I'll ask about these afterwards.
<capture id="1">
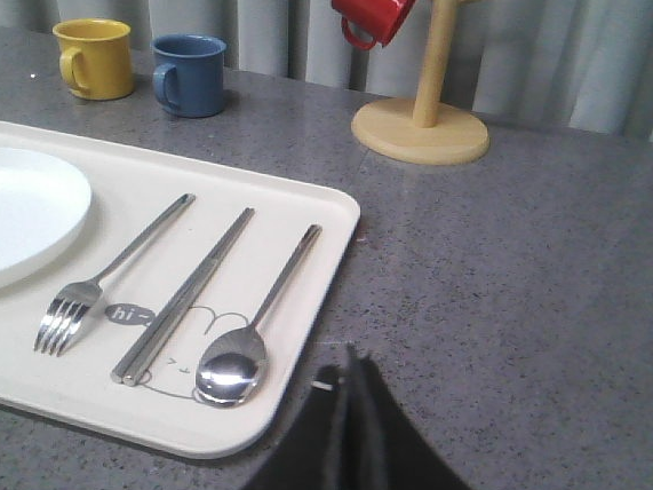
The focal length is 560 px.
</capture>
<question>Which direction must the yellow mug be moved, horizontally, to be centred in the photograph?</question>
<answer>right</answer>
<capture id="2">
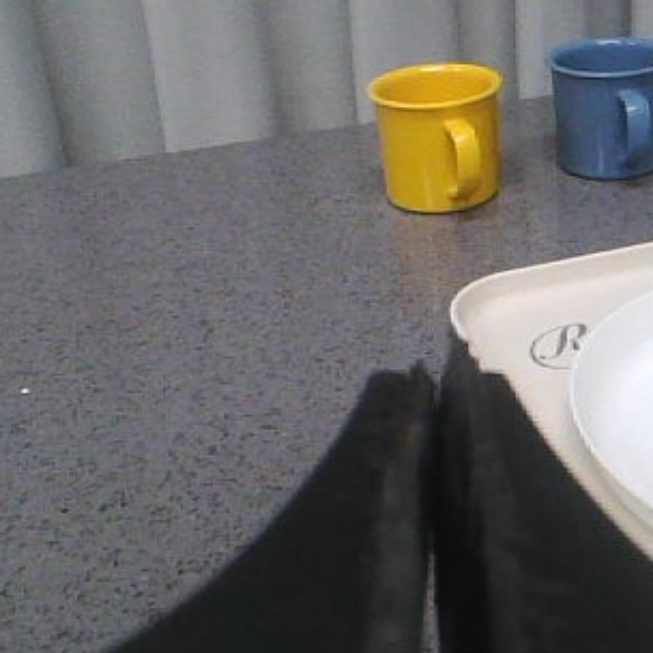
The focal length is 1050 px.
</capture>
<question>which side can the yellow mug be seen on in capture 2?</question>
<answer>right</answer>
